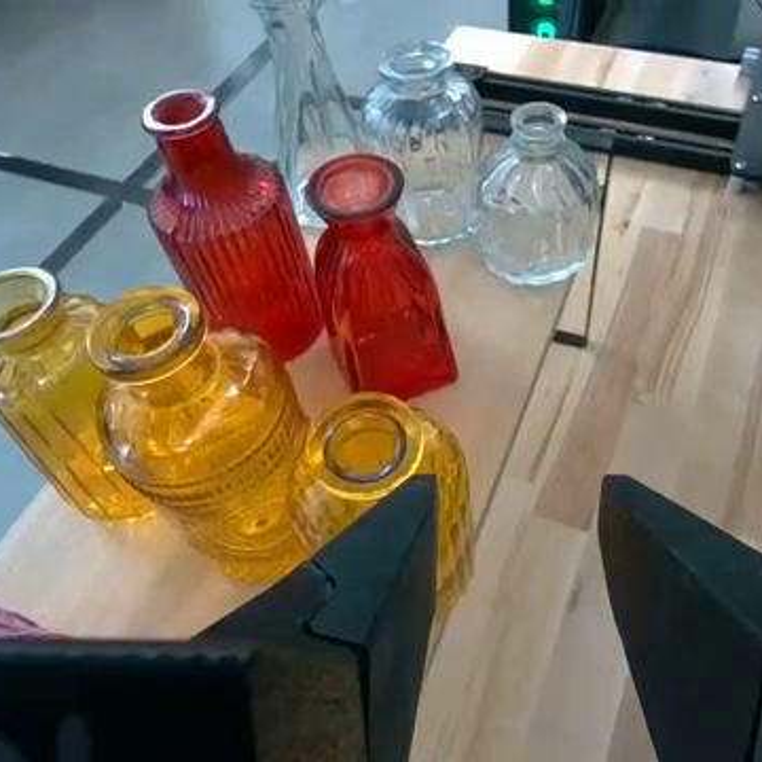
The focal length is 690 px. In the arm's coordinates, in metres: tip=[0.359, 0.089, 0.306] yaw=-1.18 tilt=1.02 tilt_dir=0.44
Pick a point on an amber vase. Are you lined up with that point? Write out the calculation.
Amber vase: pixel (22, 320)
Spot straight below the gripper: below the image
Gap right in the image ≈ -0.168 m
Gap up in the image ≈ 0.108 m
Image right, in the arm's axes = (cos(yaw), sin(yaw)) = (cos(-1.18), sin(-1.18)) = (0.381, -0.925)
Image up, in the arm's axes = (-sin(yaw), cos(yaw)) = (0.925, 0.381)
Move = gap right × image right + gap up × image up = -0.168 × (0.381, -0.925) + 0.108 × (0.925, 0.381) = (0.036, 0.197) m
Goal = tip + move = (0.359, 0.089) + (0.036, 0.197) = (0.395, 0.286) m
Distance to move = √(0.036² + 0.197²) = 0.200 m
Lined up (within 0.02 m)? 0.200 ≥ 0.02, so no
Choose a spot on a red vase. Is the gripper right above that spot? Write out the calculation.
Red vase: pixel (223, 219)
Spot straight below the gripper: below the image
Gap right in the image ≈ -0.116 m
Gap up in the image ≈ 0.172 m
Image right, in the arm's axes = (cos(yaw), sin(yaw)) = (cos(-1.18), sin(-1.18)) = (0.381, -0.925)
Image up, in the arm's axes = (-sin(yaw), cos(yaw)) = (0.925, 0.381)
Move = gap right × image right + gap up × image up = -0.116 × (0.381, -0.925) + 0.172 × (0.925, 0.381) = (0.115, 0.173) m
Goal = tip + move = (0.359, 0.089) + (0.115, 0.173) = (0.474, 0.262) m
Distance to move = √(0.115² + 0.173²) = 0.208 m
Lined up (within 0.02 m)? 0.208 ≥ 0.02, so no
